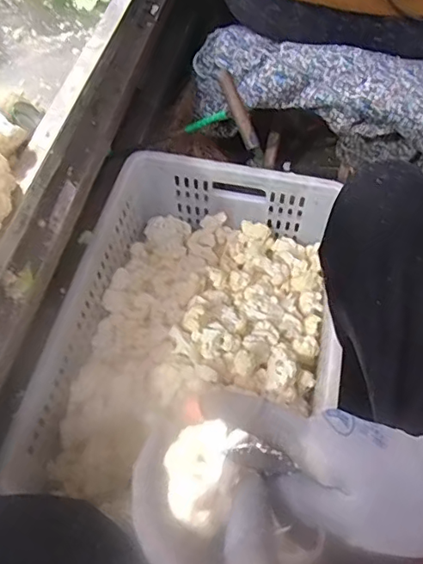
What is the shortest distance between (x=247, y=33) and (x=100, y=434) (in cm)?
62.5

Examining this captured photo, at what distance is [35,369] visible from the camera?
663 mm

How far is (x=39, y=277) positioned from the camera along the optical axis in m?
0.579

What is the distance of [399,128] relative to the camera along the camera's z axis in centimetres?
70.8

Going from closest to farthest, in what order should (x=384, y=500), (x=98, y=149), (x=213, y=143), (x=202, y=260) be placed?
1. (x=384, y=500)
2. (x=98, y=149)
3. (x=202, y=260)
4. (x=213, y=143)

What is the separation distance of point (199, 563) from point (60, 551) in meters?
0.161

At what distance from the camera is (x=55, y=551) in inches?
15.22

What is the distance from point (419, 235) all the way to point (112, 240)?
46.4cm

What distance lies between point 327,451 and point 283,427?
0.086 ft

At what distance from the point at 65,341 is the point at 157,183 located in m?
0.302

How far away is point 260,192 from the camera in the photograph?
32.61 inches

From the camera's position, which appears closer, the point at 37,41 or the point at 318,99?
the point at 318,99

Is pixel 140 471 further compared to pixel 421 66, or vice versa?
pixel 421 66

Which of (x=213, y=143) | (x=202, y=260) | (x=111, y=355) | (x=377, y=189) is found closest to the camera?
(x=377, y=189)

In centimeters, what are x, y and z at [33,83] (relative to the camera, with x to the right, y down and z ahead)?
(-25.5, -28.6, 75.3)

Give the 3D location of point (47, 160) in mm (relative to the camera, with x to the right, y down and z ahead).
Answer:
(-176, -133, 573)

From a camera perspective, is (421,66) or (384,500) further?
(421,66)

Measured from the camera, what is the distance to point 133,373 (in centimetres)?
72.3

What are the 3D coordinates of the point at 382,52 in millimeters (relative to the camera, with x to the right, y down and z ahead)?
(261, -350, 763)

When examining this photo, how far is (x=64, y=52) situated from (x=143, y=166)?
20.7cm

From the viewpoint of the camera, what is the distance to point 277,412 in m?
0.293

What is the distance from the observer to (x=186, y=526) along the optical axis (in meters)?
0.281

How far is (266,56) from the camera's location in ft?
2.514
